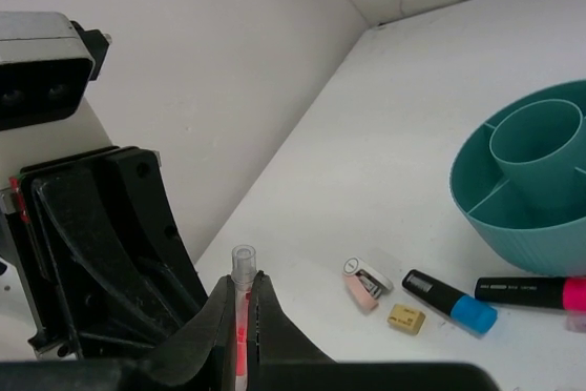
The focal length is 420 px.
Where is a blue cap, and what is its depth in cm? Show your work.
Location: (474, 313)
Endpoints: (467, 327), (480, 302)
Apparent size = √((480 - 467)² + (327 - 302)²) = 28 px
True size ≈ 2.6 cm
Depth = focal length · true size / apparent size = 420 · 2.6 / 28 = 39.0 cm
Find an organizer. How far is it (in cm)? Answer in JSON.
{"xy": [523, 179], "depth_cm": 30.9}
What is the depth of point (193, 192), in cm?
85.7
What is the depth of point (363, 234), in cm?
55.2
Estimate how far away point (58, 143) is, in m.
0.19
